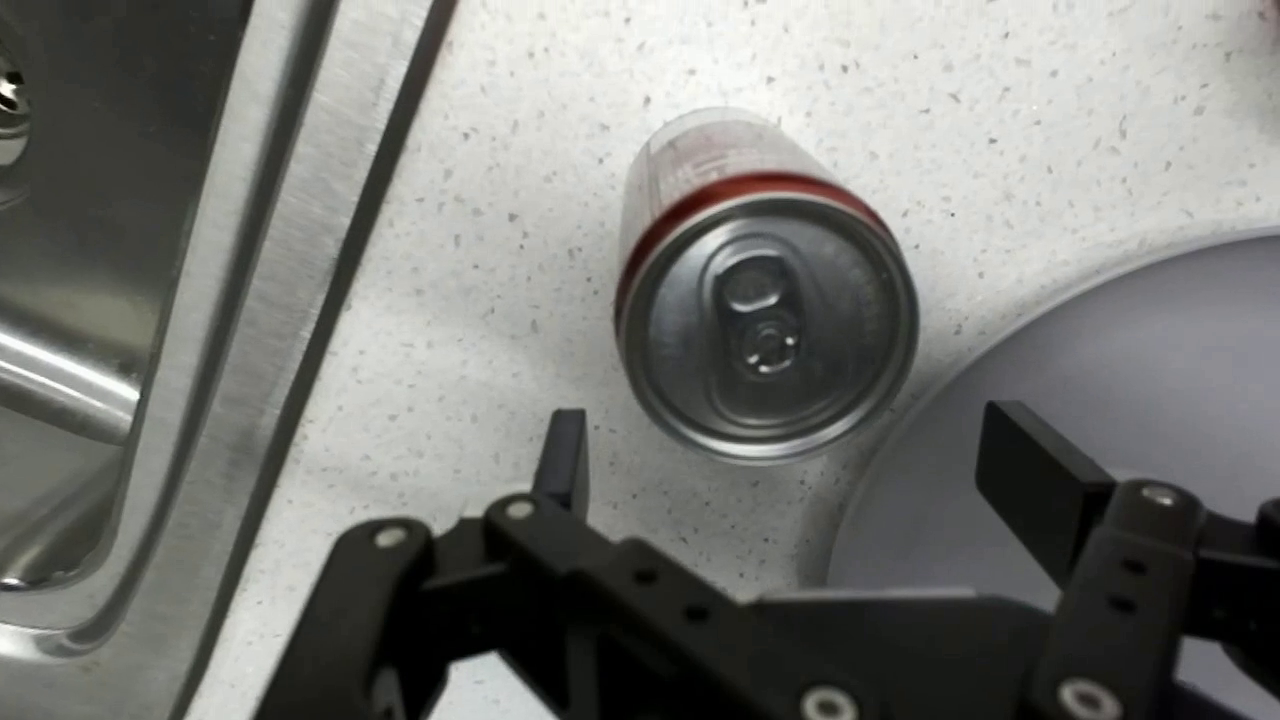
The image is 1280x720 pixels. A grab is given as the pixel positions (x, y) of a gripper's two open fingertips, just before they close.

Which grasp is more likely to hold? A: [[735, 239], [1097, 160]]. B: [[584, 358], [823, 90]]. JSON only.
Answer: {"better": "B", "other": "finger_hits_object"}

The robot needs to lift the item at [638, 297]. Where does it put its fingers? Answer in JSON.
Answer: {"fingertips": [[583, 344], [918, 208]]}

